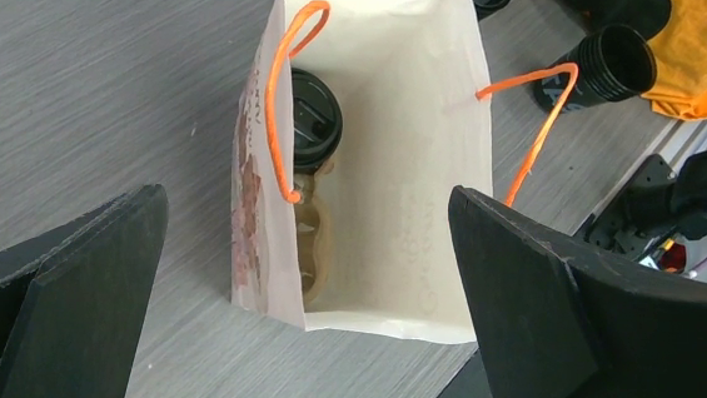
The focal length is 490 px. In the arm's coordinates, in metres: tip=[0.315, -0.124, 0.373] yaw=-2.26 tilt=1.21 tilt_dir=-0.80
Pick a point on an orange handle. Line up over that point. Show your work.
Orange handle: at (314, 6)
Going straight down, the gripper lands at: (205, 264)
Gap right in the image ≈ 0.030 m
Gap up in the image ≈ 0.129 m
Image right, in the arm's axes = (cos(yaw), sin(yaw)) = (cos(-2.26), sin(-2.26)) = (-0.636, -0.772)
Image up, in the arm's axes = (-sin(yaw), cos(yaw)) = (0.772, -0.636)
Move = gap right × image right + gap up × image up = 0.030 × (-0.636, -0.772) + 0.129 × (0.772, -0.636) = (0.081, -0.105) m
Target = tip + move = (0.315, -0.124) + (0.081, -0.105) = (0.396, -0.229) m
Length of the move = √(0.081² + (-0.105)²) = 0.133 m
Already lined up (within 0.02 m)? 0.133 ≥ 0.02, so no
